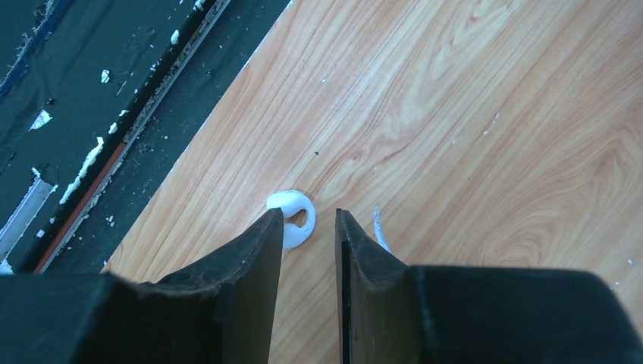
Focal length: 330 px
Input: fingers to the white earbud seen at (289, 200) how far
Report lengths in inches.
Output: 0.6 in
